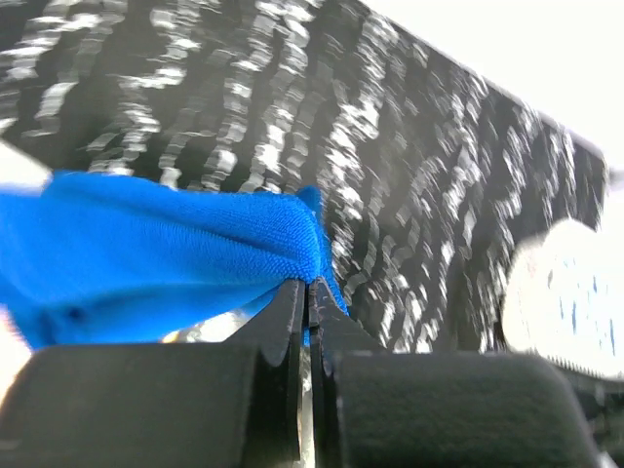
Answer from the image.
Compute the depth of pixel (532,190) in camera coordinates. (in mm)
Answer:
I'd estimate 713 millimetres.
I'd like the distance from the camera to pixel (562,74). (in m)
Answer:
I'd say 0.651 metres.
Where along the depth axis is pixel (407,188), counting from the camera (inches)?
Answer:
Looks like 23.5 inches.
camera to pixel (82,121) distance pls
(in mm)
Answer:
Depth: 427 millimetres.
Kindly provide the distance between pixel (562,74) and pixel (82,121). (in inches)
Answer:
The distance is about 29.3 inches.
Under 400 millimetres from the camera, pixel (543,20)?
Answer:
No.
